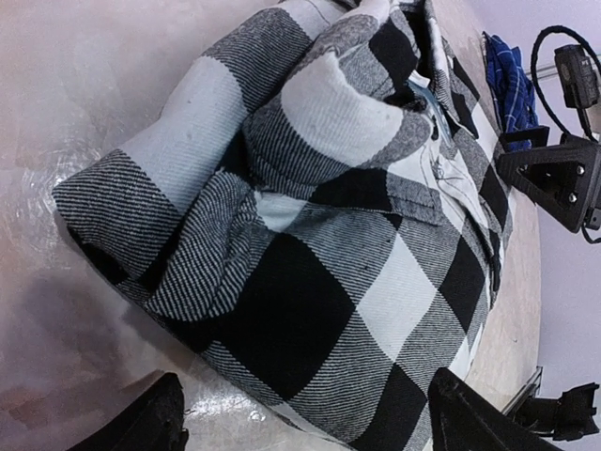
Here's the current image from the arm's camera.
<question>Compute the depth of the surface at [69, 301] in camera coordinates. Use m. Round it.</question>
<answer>0.08 m</answer>
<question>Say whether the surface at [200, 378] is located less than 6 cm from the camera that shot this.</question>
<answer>no</answer>
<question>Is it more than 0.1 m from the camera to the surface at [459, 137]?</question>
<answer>yes</answer>
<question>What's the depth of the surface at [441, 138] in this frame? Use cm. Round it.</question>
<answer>16 cm</answer>
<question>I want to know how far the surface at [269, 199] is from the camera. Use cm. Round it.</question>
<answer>10 cm</answer>
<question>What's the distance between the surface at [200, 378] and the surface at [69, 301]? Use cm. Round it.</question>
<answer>5 cm</answer>
